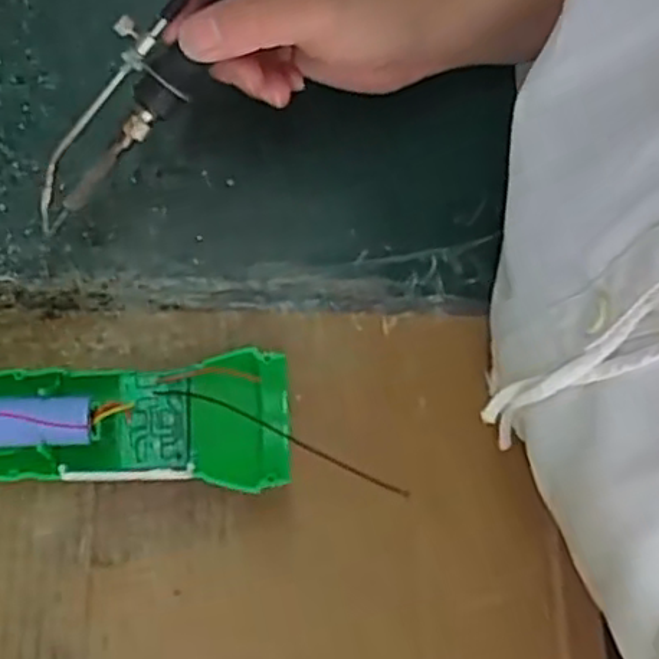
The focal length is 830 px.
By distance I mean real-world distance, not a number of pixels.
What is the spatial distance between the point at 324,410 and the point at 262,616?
81mm

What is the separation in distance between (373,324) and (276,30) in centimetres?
12.7

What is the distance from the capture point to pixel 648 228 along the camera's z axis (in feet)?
0.81

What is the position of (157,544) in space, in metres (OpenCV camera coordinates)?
(-0.068, 0.082, 0.327)

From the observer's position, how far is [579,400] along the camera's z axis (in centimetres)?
27.3

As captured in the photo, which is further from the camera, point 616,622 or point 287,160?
point 287,160

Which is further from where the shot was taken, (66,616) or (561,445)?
(66,616)

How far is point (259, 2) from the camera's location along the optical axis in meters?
0.29

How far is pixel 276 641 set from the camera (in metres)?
0.33

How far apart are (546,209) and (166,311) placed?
0.16 meters

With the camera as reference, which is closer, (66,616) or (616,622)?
(616,622)

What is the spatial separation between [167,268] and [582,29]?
0.19m

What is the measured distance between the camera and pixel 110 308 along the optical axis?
1.134 ft

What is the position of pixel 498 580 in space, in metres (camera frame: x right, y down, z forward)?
(0.061, 0.092, 0.331)

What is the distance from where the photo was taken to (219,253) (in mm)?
359

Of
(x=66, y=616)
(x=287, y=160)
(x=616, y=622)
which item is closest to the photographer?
(x=616, y=622)

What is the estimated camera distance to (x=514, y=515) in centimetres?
33.7

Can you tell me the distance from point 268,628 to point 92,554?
0.07m

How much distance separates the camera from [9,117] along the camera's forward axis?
0.36m

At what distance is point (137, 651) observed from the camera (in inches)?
12.55

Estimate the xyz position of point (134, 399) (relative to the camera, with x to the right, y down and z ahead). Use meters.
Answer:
(-0.075, 0.026, 0.311)

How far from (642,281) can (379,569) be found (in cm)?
15.4

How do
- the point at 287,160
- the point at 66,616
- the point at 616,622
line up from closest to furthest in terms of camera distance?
the point at 616,622 → the point at 66,616 → the point at 287,160
